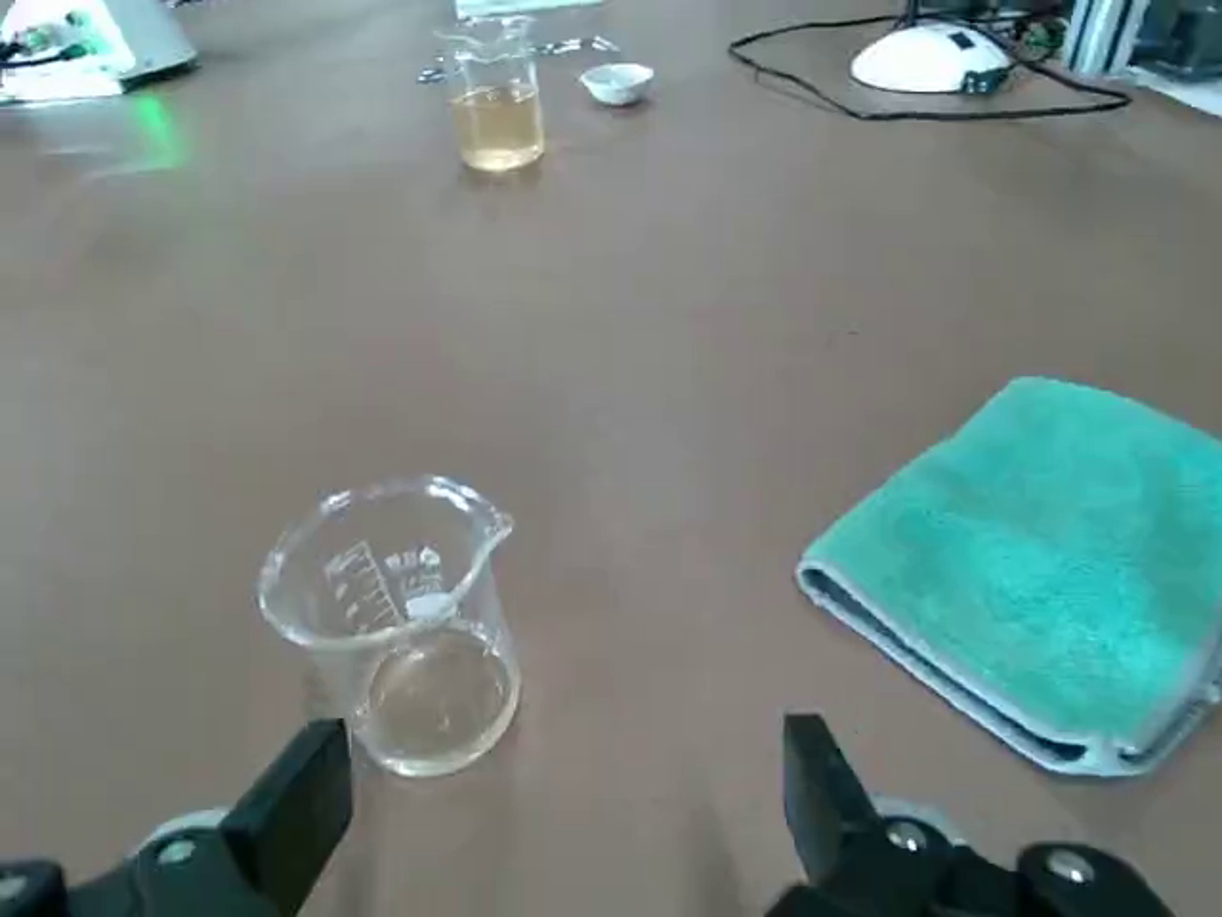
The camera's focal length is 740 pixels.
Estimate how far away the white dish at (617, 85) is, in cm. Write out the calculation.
Physical span ~ 5.9 cm
Edge pixels: (585, 85), (648, 85)
Span in pixels = 648 - 585 = 63 px
Distance from the camera = focal length * physical span / span in pixels = 740 * 5.9 / 63 = 69.3 cm
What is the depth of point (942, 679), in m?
0.227
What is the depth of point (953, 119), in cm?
61.0
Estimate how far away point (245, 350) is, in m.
0.414
